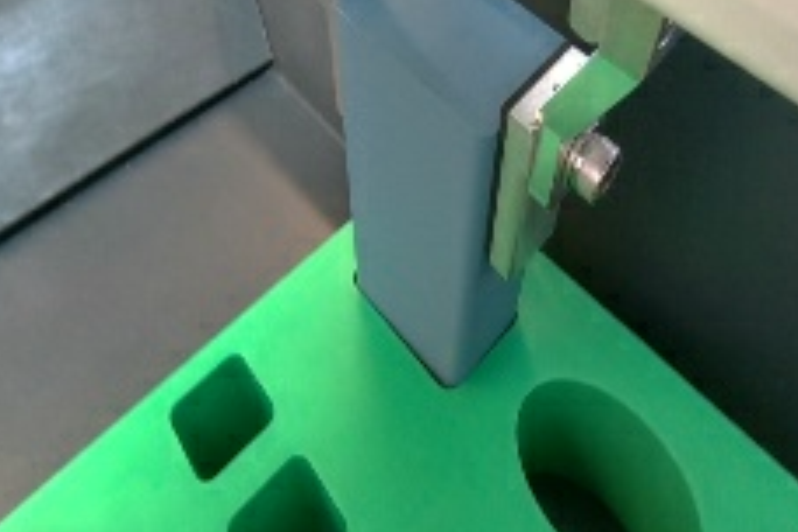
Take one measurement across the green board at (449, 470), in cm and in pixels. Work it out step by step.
Real span ~ 21.2 cm
Edge pixels: (64, 470), (782, 470)
Apparent span = 782 - 64 = 718 px
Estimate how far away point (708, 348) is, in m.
0.184
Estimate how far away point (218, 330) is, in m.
0.254
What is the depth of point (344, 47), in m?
0.132
